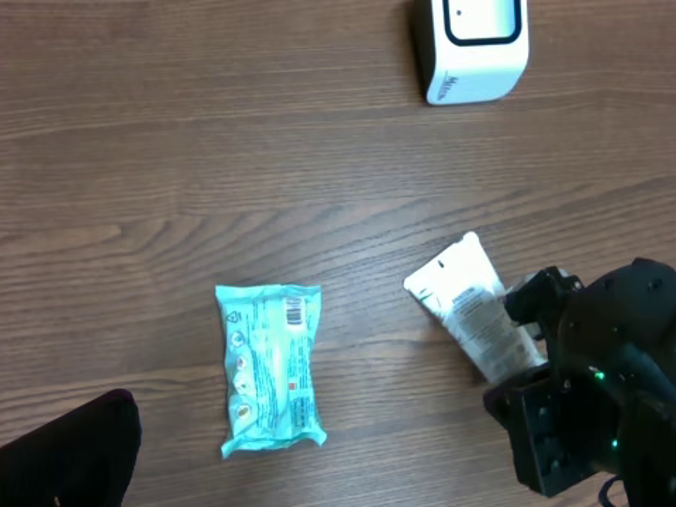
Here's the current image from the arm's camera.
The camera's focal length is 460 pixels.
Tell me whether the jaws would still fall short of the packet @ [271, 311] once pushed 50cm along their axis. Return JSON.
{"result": false}

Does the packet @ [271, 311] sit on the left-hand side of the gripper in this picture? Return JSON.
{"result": true}

